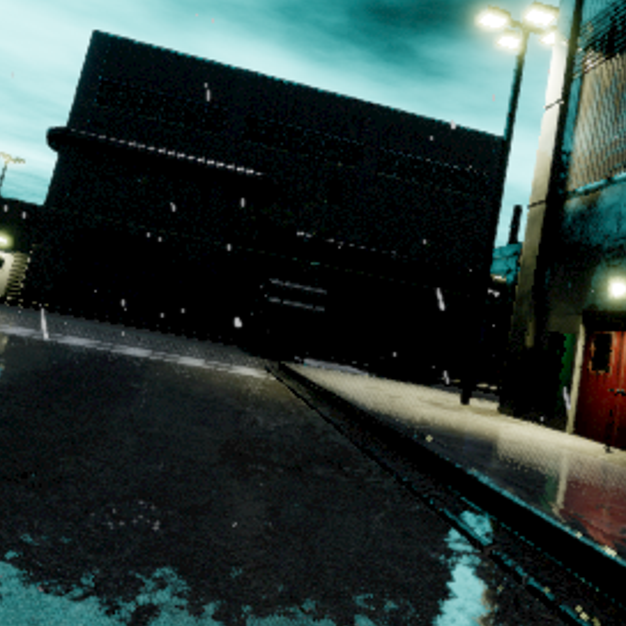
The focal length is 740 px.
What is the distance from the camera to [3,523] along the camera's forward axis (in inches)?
158

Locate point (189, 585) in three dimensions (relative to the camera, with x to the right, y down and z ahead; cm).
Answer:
(-52, 118, 357)

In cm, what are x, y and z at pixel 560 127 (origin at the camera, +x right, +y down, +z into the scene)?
(585, -438, 1635)

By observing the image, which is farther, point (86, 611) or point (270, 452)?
point (270, 452)

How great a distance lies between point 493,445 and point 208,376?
7.67 meters

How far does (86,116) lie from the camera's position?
1574 inches

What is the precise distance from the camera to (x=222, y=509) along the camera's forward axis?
502 cm

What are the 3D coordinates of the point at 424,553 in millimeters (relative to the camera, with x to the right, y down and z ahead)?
(724, 1454, 4786)

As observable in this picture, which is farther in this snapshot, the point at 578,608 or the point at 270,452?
the point at 270,452

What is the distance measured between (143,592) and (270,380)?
47.1 ft

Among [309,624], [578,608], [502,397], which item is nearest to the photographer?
[309,624]

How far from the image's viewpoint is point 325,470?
7110 millimetres

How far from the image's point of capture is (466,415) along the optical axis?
556 inches

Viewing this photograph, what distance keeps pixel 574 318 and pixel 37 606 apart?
13180 mm

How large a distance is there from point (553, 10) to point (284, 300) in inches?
643

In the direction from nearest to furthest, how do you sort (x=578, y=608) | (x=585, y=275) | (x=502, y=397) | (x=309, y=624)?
(x=309, y=624) → (x=578, y=608) → (x=585, y=275) → (x=502, y=397)

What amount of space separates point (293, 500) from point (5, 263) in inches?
1485

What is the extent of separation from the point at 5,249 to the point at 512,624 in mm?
40001

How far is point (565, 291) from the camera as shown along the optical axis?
15.2m

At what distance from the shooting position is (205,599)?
11.3 feet

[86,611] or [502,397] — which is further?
[502,397]

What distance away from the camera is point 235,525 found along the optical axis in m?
4.69

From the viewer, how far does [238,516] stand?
4913 millimetres
